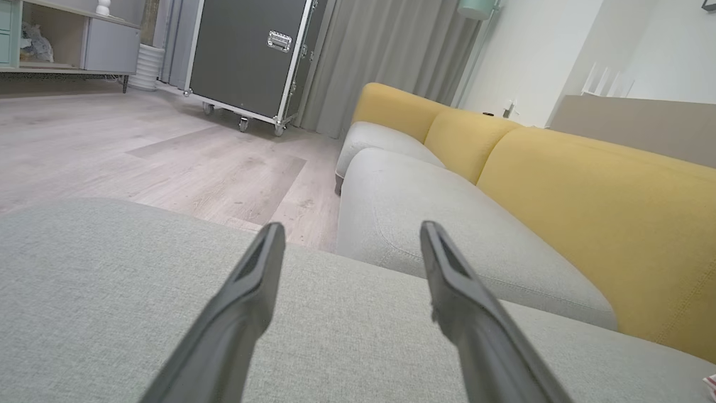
Q1. distance from point 106,128 to point 360,50, in metres?
A1. About 2.44m.

Q2. Report the depth value at point 353,22. Measure in metres.
A2. About 3.35m.

Q3. Say the depth of point 166,198. Measure in metres.
A3. About 1.22m.

Q4. How much distance separates the camera from point 106,128, in metres?
A4. About 1.68m.

